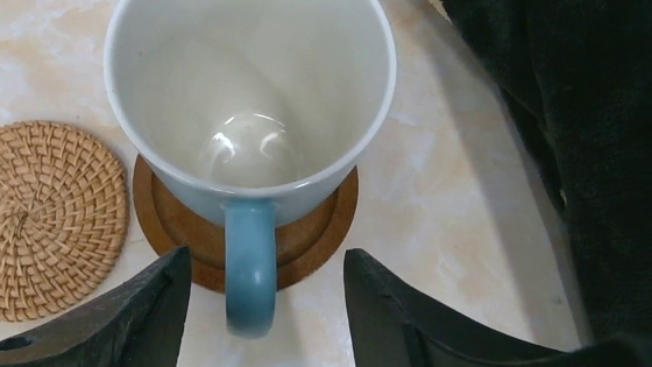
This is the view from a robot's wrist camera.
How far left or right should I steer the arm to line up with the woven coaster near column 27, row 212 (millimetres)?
Left: 118 mm.
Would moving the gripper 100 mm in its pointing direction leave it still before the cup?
No.
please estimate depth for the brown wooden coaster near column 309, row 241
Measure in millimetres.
217 mm.
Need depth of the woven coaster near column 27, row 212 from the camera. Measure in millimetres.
219 mm.
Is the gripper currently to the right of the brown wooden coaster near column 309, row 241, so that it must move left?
No.
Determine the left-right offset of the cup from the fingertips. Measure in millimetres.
Left: 8 mm.
